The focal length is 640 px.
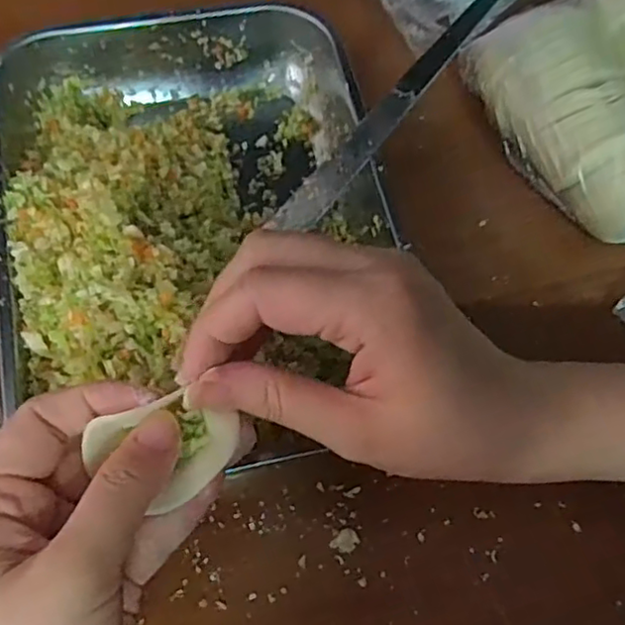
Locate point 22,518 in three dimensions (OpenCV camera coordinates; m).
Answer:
(-0.095, 0.068, 0.203)

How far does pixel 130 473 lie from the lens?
0.201 meters

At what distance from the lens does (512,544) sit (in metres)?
0.279

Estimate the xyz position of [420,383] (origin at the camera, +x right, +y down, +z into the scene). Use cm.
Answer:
(3.5, 2.4, 20.7)

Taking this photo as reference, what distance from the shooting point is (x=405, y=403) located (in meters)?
0.210

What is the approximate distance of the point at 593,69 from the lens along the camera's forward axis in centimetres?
34.1

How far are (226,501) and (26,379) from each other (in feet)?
0.331

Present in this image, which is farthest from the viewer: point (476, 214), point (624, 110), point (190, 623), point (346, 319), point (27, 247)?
point (476, 214)

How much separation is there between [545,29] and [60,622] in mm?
353

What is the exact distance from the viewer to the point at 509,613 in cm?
26.6

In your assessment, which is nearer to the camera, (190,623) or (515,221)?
(190,623)

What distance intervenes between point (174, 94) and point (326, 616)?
30.1 cm

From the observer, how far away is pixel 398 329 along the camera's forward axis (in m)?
0.202

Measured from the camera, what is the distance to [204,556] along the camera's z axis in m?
0.273

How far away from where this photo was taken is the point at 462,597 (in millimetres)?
269

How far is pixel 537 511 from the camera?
0.934 feet

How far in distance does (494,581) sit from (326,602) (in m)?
0.076

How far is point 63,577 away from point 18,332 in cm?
13.0

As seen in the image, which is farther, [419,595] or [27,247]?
[27,247]

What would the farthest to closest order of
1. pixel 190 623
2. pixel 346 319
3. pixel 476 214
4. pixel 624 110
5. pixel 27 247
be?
1. pixel 476 214
2. pixel 624 110
3. pixel 27 247
4. pixel 190 623
5. pixel 346 319

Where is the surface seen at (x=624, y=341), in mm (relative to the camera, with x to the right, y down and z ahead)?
(162, 16, 331)

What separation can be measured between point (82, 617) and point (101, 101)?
0.961 ft

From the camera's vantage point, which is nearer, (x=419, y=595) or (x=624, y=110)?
(x=419, y=595)
